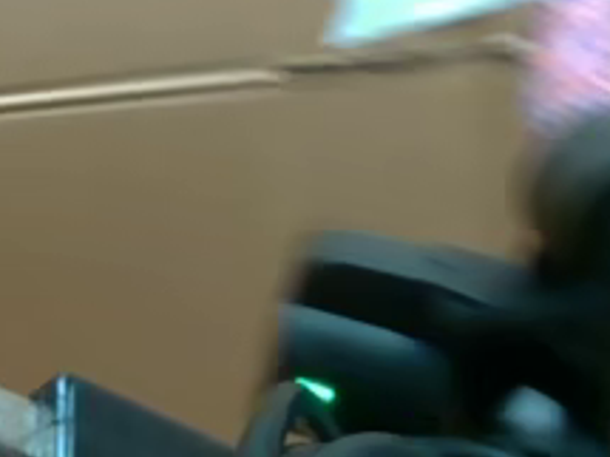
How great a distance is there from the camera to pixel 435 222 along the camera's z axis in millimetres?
863

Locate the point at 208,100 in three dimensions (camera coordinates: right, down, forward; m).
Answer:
(-0.086, -0.111, 0.816)

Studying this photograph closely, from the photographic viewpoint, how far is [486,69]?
831mm

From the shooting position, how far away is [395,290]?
0.980 feet

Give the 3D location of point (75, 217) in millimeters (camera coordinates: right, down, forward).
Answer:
(-210, -10, 830)

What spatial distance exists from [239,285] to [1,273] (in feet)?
0.727

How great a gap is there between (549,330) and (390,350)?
1.94 inches

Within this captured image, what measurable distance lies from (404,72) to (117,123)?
0.837 feet

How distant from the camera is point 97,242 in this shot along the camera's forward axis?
0.838 m

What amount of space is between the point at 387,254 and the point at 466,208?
56.2cm

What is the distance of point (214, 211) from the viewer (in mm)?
841

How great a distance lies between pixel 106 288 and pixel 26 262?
7.7 cm

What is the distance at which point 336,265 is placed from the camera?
300mm

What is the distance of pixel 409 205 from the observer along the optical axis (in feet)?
2.811

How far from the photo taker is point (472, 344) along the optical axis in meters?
0.299

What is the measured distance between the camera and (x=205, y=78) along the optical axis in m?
0.811

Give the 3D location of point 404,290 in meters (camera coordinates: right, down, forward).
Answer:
(0.031, 0.020, 0.298)

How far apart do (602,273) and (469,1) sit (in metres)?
0.581
